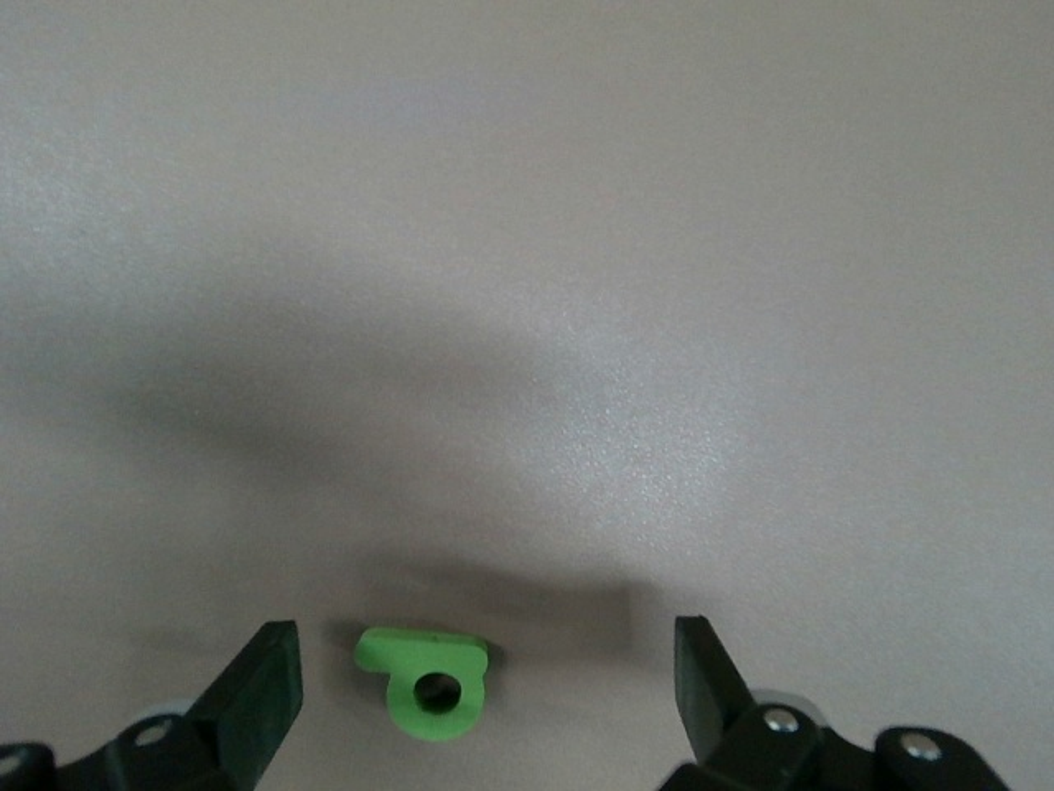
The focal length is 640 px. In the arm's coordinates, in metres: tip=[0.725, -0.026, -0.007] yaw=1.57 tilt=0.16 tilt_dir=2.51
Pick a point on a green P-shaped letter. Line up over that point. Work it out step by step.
Green P-shaped letter: at (437, 668)
Going straight down, the gripper lands at: (488, 630)
Offset right in the image ~ -0.013 m
Offset up in the image ~ -0.006 m
Image right, in the arm's axes = (cos(yaw), sin(yaw)) = (cos(1.57), sin(1.57)) = (0.001, 1.000)
Image up, in the arm's axes = (-sin(yaw), cos(yaw)) = (-1.000, 0.001)
Move = offset right * image right + offset up * image up = -0.013 * (0.001, 1.000) + (-0.006) * (-1.000, 0.001) = (0.006, -0.013) m
Target = tip + move = (0.725, -0.026) + (0.006, -0.013) = (0.731, -0.039) m
Distance to move = sqrt(0.006**2 + (-0.013)**2) = 0.014 m
Lined up to begin with (within 0.02 m)? 0.014 < 0.02, so yes
